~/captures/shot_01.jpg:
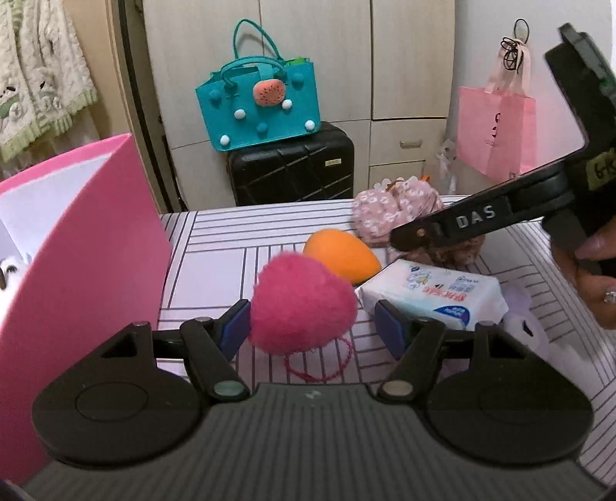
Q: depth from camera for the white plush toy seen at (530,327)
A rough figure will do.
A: About 12 cm.
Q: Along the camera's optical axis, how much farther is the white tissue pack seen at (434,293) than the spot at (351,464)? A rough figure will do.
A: About 10 cm.
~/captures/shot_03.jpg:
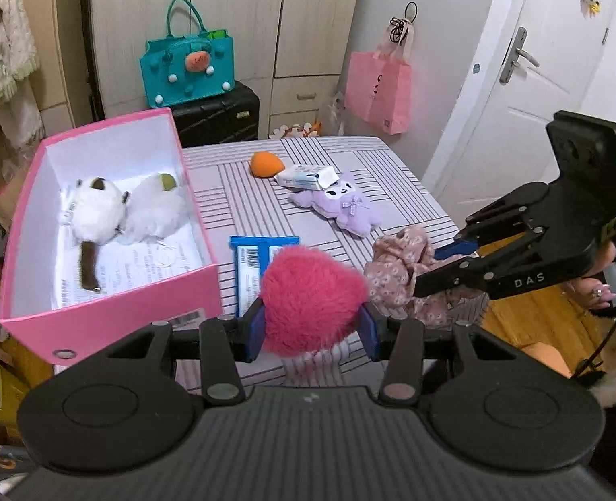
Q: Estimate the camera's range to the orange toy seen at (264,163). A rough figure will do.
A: About 42 cm.
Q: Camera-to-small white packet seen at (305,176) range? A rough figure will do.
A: About 39 cm.
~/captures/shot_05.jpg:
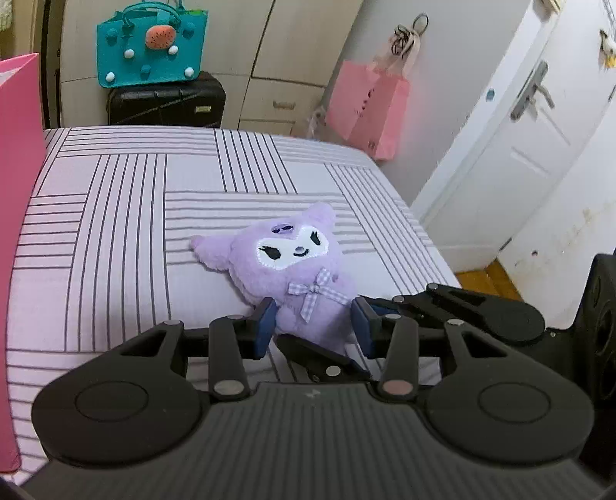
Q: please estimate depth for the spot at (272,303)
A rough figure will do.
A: About 14 cm.
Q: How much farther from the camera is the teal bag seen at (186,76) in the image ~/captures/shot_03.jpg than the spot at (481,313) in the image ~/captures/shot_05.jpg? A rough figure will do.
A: 60 cm.
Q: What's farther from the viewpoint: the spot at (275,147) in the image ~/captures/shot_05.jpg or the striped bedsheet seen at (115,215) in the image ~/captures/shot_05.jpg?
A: The spot at (275,147) in the image ~/captures/shot_05.jpg.
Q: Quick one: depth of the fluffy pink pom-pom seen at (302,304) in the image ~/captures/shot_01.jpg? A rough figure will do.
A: About 14 cm.
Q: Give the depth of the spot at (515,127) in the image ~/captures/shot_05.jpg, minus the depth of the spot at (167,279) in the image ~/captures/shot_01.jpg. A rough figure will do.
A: 45 cm.
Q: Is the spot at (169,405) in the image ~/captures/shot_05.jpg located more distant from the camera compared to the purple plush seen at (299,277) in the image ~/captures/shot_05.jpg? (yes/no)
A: No.
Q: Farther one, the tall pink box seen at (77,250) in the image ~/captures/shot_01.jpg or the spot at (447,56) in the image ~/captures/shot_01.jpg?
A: The spot at (447,56) in the image ~/captures/shot_01.jpg.
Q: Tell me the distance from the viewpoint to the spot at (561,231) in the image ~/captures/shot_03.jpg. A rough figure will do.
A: About 15 cm.
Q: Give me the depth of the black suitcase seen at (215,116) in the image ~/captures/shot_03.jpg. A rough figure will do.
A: About 87 cm.
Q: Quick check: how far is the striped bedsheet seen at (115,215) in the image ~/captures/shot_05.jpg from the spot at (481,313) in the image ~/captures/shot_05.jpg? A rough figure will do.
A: About 25 cm.
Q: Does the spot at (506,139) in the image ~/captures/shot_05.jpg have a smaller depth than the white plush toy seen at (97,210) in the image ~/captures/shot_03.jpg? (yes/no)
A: No.
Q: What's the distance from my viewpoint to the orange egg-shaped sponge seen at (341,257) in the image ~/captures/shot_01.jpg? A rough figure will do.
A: About 18 cm.
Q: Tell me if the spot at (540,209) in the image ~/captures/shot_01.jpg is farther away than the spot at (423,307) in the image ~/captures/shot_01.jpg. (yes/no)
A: No.
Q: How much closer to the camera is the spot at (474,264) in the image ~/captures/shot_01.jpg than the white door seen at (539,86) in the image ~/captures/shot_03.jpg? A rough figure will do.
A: 56 cm.
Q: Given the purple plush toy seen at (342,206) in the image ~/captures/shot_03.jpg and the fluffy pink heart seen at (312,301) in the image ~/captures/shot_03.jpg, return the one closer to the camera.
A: The fluffy pink heart.
